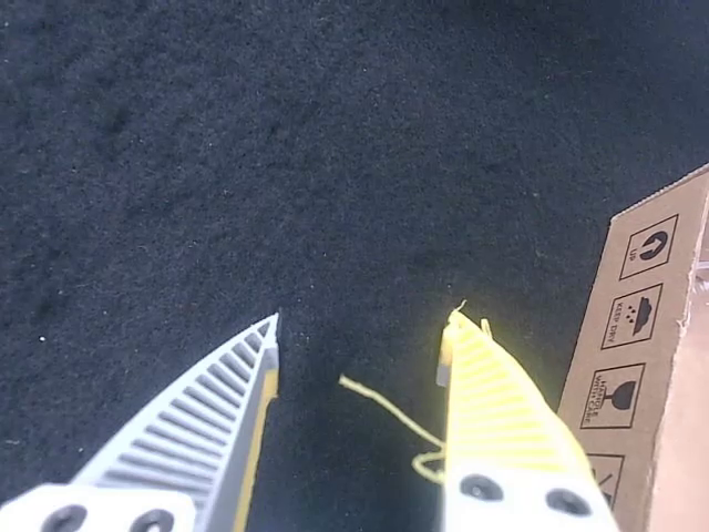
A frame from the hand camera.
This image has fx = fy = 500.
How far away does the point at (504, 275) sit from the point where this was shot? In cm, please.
21 centimeters.
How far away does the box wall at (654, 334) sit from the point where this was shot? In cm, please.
17 centimeters.
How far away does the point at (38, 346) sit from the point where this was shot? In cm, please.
16 centimeters.
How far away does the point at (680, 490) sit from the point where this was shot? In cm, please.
20 centimeters.
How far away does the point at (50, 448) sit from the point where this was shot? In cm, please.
15 centimeters.
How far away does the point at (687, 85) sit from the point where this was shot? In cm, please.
28 centimeters.
